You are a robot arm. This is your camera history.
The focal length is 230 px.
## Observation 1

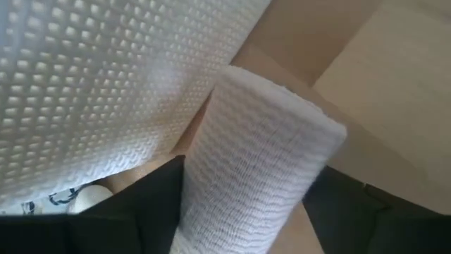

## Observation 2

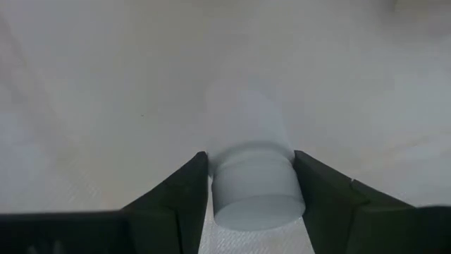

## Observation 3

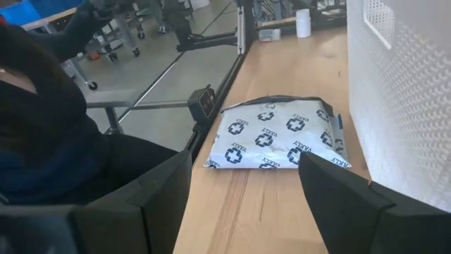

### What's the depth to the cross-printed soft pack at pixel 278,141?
Somewhere near 299 mm.

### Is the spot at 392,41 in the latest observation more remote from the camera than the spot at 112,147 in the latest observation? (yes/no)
No.

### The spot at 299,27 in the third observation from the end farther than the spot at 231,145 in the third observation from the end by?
Approximately 29 mm.

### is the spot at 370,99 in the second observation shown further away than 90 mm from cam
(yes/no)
Yes.

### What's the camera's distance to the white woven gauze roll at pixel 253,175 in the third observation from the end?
Roughly 72 mm.

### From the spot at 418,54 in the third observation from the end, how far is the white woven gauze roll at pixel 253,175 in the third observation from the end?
Best guess: 74 mm.

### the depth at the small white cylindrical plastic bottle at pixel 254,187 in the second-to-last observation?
Looks like 79 mm.

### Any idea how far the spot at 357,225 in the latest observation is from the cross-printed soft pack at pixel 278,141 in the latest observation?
Roughly 235 mm.

